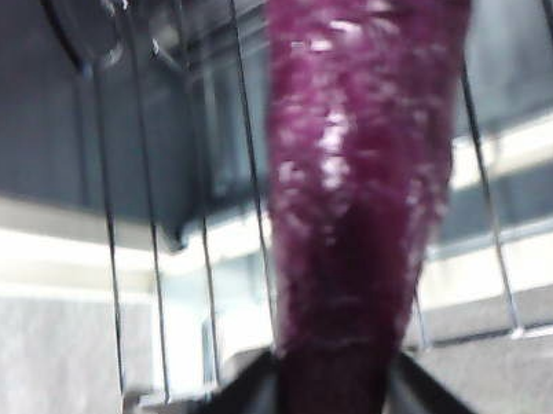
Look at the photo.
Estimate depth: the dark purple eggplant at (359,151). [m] Roughly 0.097 m
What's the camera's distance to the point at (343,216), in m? Roughly 0.100 m
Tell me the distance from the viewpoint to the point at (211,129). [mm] Roughly 279 mm
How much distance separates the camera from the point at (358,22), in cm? Roughly 9.2 cm
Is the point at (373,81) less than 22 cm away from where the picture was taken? Yep
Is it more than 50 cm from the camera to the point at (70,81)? Nope
